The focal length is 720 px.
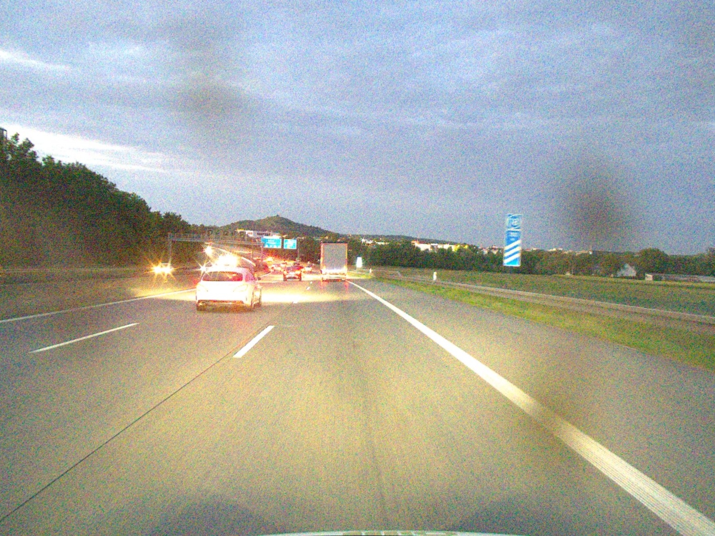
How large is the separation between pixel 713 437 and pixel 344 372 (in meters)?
5.24

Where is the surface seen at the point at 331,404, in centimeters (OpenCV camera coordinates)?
(-29, 145, 805)

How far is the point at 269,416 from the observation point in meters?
7.49

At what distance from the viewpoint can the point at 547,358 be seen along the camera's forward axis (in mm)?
12488

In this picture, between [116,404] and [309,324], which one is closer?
[116,404]

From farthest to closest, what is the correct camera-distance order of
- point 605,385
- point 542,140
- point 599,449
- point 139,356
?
1. point 542,140
2. point 139,356
3. point 605,385
4. point 599,449

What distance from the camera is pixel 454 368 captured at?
11119 millimetres

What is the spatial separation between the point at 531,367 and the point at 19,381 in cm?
731

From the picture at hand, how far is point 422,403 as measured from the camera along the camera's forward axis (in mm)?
8132

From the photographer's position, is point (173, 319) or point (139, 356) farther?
point (173, 319)

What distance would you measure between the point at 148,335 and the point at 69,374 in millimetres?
5830

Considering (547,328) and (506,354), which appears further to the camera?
(547,328)

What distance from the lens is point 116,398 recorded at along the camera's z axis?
832cm

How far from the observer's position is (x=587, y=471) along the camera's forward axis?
5538 millimetres

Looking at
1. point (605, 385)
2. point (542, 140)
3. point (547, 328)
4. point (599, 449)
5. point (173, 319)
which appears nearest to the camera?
point (599, 449)

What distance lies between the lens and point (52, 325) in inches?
724

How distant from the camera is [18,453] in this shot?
19.4ft

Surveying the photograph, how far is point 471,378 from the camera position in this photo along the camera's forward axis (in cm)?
1018

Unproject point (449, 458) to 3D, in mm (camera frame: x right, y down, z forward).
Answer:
(739, 1458, 5782)

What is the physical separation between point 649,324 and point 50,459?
14.2 metres

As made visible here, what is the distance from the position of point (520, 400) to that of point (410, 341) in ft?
22.3

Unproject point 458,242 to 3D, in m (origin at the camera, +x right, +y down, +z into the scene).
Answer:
(4.46, -1.09, 31.80)

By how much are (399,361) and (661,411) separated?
189 inches
